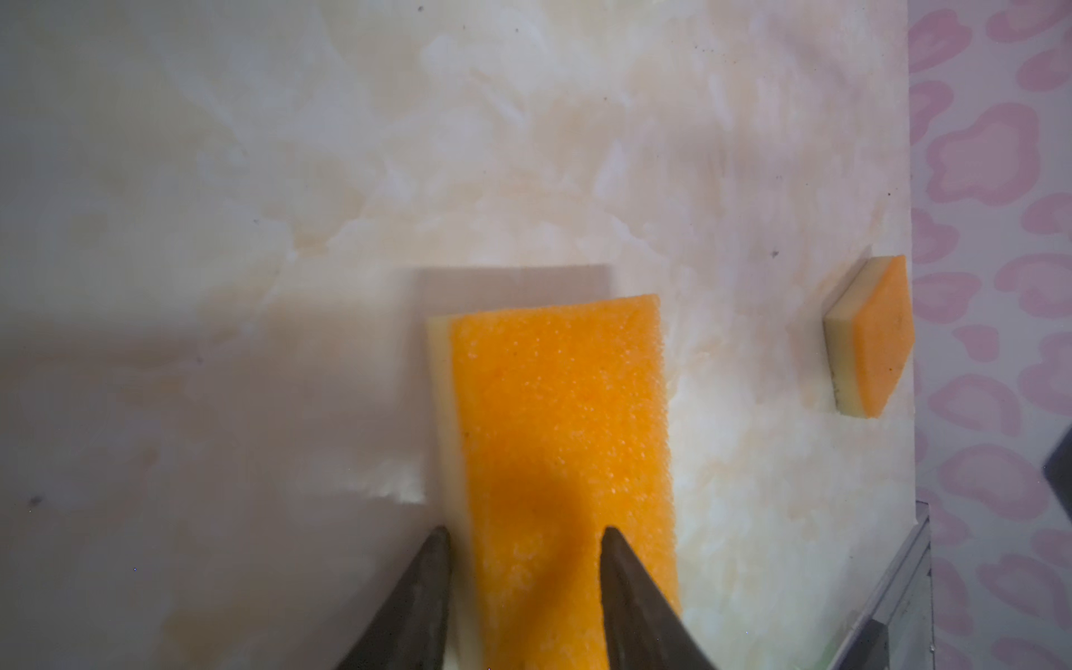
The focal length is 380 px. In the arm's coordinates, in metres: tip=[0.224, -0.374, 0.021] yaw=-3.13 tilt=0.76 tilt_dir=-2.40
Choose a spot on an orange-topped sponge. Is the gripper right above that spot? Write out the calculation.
Orange-topped sponge: pixel (549, 380)
Going straight down, the gripper lands at: (519, 551)
Offset right in the image: about 0.005 m
Offset up in the image: about 0.040 m
Image right, in the arm's axes = (cos(yaw), sin(yaw)) = (cos(-3.13), sin(-3.13)) = (-1.000, -0.012)
Image up, in the arm's axes = (-sin(yaw), cos(yaw)) = (0.012, -1.000)
Move = offset right * image right + offset up * image up = 0.005 * (-1.000, -0.012) + 0.040 * (0.012, -1.000) = (-0.005, -0.040) m
Goal = tip + move = (0.224, -0.374) + (-0.005, -0.040) = (0.219, -0.414) m
Distance to move = sqrt((-0.005)^2 + (-0.040)^2) = 0.040 m
Lined up (within 0.02 m)? 0.040 >= 0.02, so no
